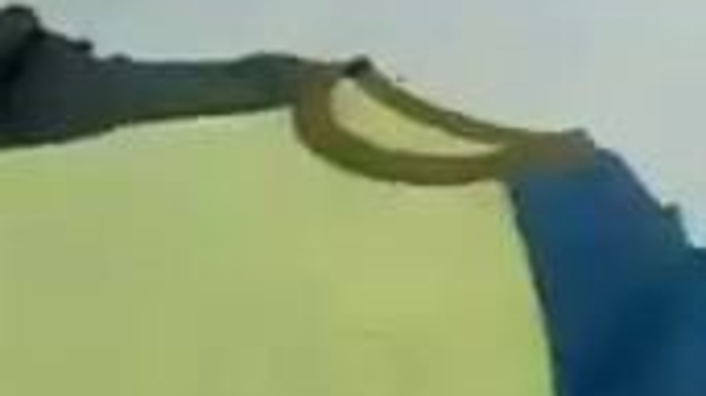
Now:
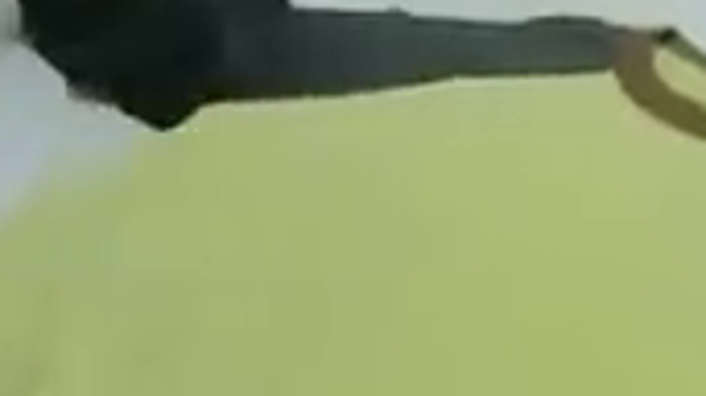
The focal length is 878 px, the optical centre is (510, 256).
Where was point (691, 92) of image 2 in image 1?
[354, 123]
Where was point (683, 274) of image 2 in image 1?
[286, 310]
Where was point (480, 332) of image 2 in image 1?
[86, 371]
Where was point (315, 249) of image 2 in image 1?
out of view
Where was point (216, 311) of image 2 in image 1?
out of view
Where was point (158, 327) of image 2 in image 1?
out of view
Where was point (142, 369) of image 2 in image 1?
out of view
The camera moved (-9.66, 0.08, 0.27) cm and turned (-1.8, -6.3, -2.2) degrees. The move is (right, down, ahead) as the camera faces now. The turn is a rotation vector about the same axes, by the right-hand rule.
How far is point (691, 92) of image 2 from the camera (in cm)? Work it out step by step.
Same point in image 1: (354, 123)
Lens distortion: small
Corrected for the turn = (354, 123) rotated by (1.8, 6.3, 2.2) degrees = (457, 93)
Parallax in x = 457 − 691 = -234 px
Pixels from centre = 457 − 510 = -53 px
Depth = (focal length × move right − pixels from centre × move ahead) / parallax = (878 × (-9.66) − (-53) × 0.27) / (-234) = (-8481.48 − (-14.31)) / (-234) = -8467.17 / (-234) = 36.2 cm
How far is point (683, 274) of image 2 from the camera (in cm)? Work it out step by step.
Same point in image 1: (286, 310)
Lens distortion: small
Corrected for the turn = (286, 310) rotated by (1.8, 6.3, 2.2) degrees = (385, 275)
Parallax in x = 385 − 683 = -298 px
Pixels from centre = 385 − 510 = -125 px
Depth = (focal length × move right − pixels from centre × move ahead) / parallax = (878 × (-9.66) − (-125) × 0.27) / (-298) = (-8481.48 − (-33.75)) / (-298) = -8447.73 / (-298) = 28.3 cm
